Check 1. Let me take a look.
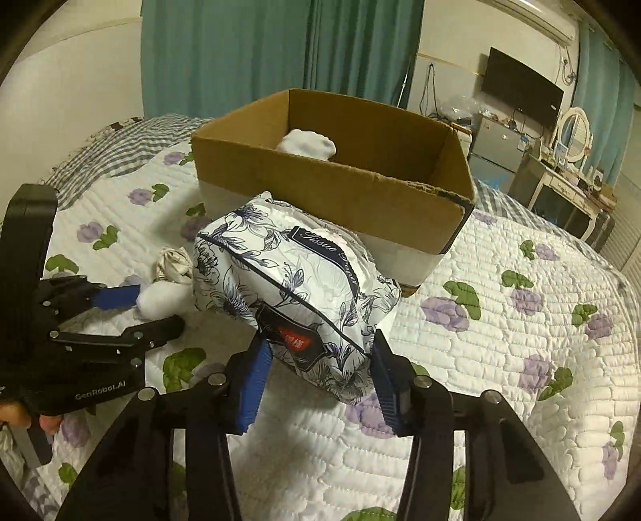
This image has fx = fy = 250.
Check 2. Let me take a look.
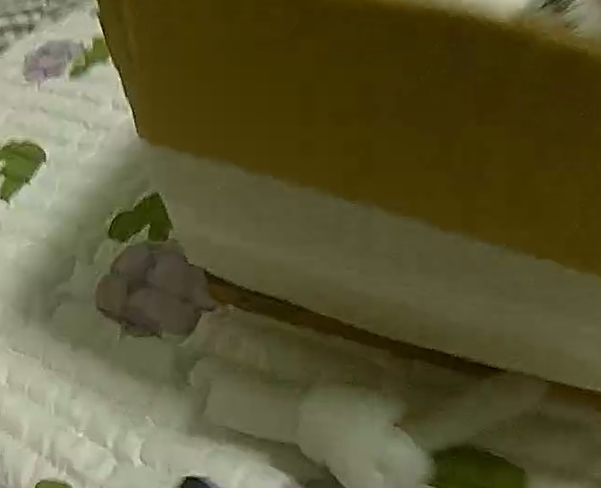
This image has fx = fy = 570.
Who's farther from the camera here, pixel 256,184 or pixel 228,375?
pixel 228,375
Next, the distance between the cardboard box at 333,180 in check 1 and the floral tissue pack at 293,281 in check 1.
roughly 73 mm
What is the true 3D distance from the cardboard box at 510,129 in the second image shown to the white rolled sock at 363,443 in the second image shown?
roughly 81 mm
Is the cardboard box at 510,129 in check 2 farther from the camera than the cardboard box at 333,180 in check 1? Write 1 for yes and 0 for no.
0
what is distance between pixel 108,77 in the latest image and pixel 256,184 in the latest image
roughly 219 mm
